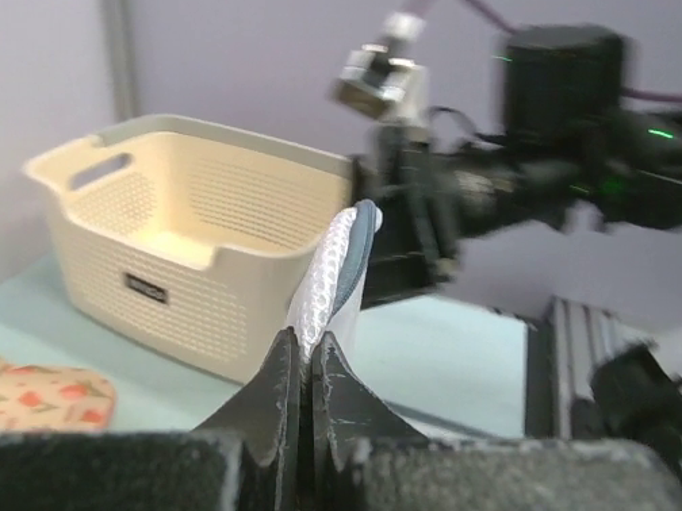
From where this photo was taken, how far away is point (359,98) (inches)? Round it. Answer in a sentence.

The distance from the camera to point (359,98) is 14 inches.

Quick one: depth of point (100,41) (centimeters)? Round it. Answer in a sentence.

Relative to the camera, point (100,41) sits at a depth of 78 centimeters.

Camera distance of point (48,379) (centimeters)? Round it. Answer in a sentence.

Relative to the camera, point (48,379) sits at a depth of 52 centimeters.

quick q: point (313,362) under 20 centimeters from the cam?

Yes.

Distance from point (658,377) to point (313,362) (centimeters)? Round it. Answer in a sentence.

The distance of point (313,362) from point (658,377) is about 45 centimeters.

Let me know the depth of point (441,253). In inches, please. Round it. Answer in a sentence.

Point (441,253) sits 12 inches from the camera.

